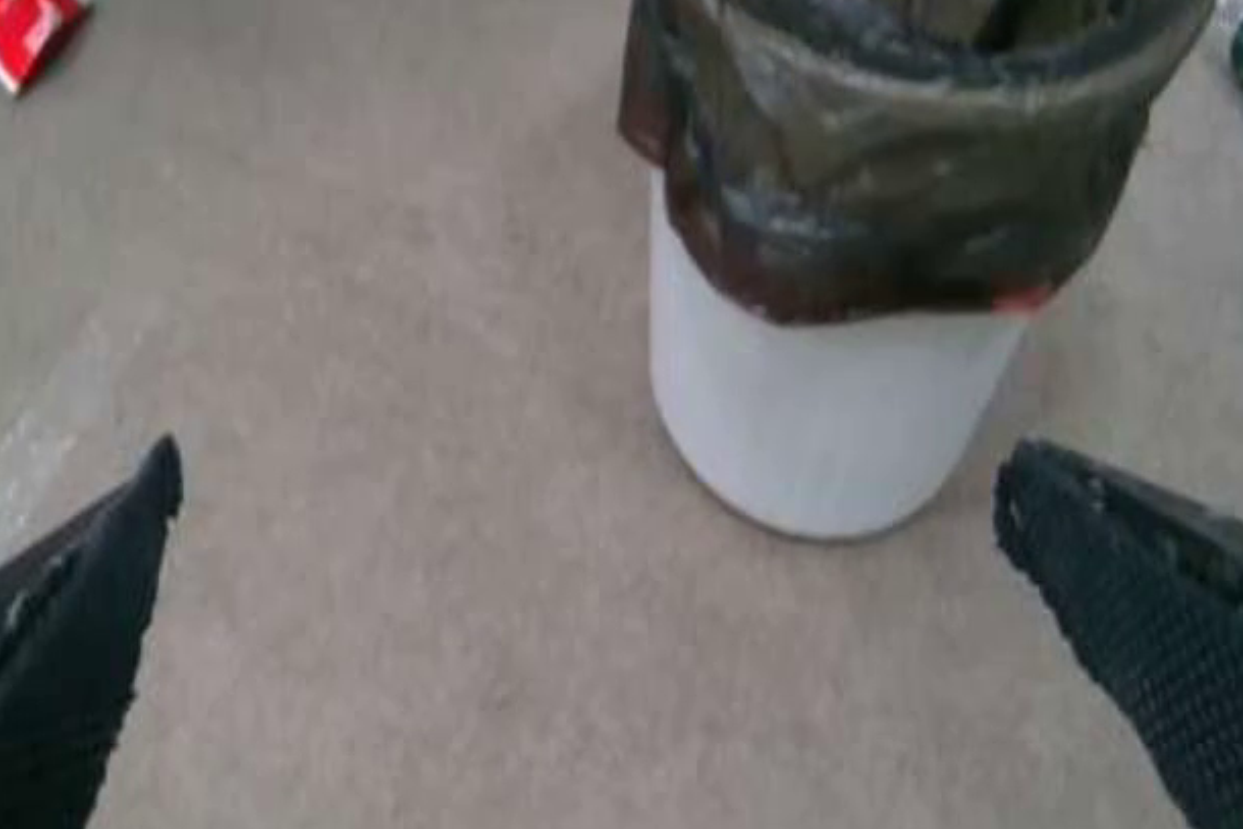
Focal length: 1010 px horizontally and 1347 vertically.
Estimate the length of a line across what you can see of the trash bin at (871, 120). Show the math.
Real size ≈ 22.1 cm
Edge pixels: (633, 4), (1101, 233)
Size in the image = √((1101 − 633)² + (233 − 4)²) = 521 px
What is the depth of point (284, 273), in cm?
71.6
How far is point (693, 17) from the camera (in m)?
0.433
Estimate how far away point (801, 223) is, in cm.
42.8
